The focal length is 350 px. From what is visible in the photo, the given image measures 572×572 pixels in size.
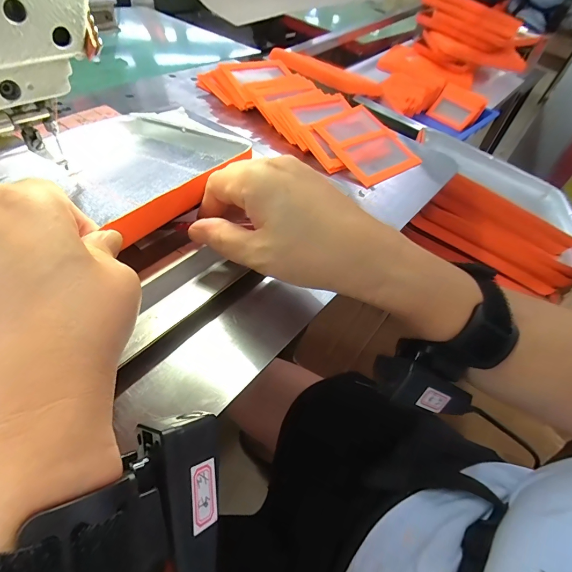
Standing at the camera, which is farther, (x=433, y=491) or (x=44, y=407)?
(x=433, y=491)

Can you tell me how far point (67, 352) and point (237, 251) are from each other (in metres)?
0.114

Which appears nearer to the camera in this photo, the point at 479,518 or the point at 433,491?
the point at 479,518

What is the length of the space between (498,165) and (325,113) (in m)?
0.353

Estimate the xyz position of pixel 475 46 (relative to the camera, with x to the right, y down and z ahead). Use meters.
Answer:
(0.505, -0.639, 0.943)

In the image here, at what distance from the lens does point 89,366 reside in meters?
0.118

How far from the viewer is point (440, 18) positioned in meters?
1.008

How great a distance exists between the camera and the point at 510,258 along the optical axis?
0.537 metres

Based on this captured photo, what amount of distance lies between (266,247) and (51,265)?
104mm

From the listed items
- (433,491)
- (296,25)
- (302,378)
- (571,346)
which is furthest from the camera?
(296,25)

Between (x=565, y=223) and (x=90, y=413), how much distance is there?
27.80 inches

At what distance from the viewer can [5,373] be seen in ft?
0.343

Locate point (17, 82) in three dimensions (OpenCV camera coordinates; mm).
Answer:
(-163, -123, 215)

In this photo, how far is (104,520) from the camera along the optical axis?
0.324 ft

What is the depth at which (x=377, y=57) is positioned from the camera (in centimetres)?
107.2

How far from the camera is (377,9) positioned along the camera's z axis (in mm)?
1465

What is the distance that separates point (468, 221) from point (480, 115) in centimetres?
46.3

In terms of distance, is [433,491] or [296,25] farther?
[296,25]

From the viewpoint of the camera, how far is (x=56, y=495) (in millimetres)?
96

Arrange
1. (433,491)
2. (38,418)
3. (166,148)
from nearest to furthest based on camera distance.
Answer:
(38,418) → (433,491) → (166,148)

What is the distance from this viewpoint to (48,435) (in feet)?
0.331

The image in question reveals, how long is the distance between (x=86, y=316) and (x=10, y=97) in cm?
18.4

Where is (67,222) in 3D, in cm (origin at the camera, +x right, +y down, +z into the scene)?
(-8.6, -2.5, 14.0)
